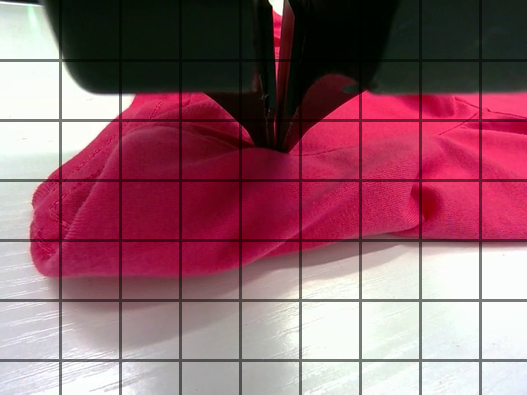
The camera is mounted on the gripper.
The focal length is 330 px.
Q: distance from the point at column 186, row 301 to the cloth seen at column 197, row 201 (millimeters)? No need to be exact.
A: 32 millimeters
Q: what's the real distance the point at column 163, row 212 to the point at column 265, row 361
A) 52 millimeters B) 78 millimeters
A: A
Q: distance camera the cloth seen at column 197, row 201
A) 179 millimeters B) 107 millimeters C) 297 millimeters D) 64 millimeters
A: B
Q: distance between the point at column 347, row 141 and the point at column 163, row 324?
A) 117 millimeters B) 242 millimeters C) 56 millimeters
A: A
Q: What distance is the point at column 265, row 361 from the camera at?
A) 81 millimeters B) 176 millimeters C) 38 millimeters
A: A
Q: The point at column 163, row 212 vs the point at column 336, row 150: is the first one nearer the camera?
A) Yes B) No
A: A
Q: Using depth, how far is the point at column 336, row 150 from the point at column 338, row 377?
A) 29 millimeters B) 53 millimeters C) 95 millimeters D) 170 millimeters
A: C
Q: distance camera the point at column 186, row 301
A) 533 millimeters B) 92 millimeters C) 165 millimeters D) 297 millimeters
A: B
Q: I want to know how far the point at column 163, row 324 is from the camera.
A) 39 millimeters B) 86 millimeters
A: B
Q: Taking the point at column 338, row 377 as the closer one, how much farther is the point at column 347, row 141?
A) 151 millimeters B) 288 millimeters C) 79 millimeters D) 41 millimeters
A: C
